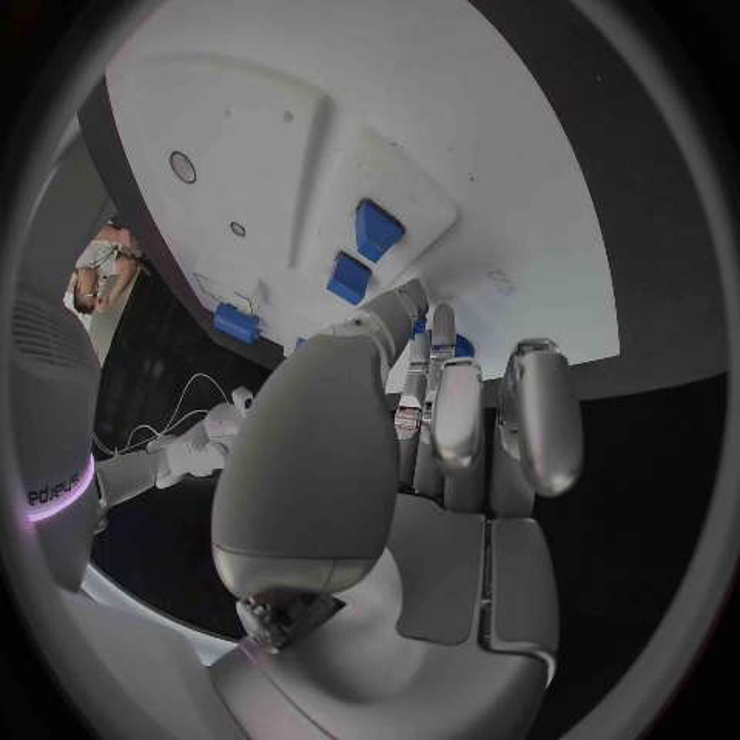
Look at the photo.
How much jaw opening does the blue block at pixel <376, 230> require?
1.9 cm
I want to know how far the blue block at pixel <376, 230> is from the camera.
8.4 cm
